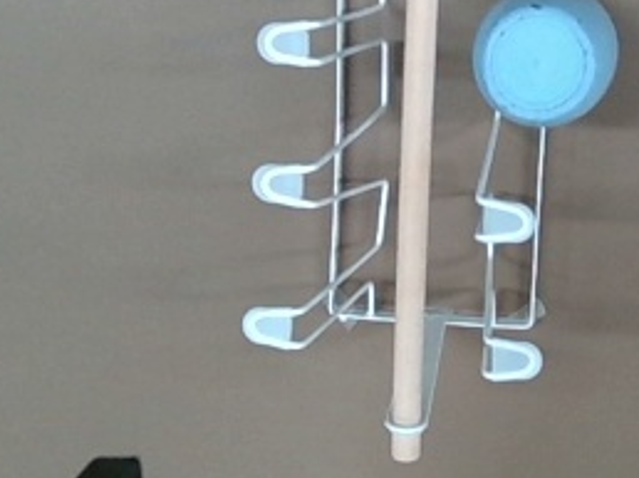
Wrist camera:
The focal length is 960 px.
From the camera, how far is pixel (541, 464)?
64.4 cm
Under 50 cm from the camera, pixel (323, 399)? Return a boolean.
false
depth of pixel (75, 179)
65.4 cm
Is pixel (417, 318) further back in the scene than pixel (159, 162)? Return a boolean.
false
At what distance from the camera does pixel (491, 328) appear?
61.8 cm
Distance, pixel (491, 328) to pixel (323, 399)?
12.6 cm
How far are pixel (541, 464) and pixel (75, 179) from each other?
35.9 cm
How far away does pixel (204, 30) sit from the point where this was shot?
61.1 cm
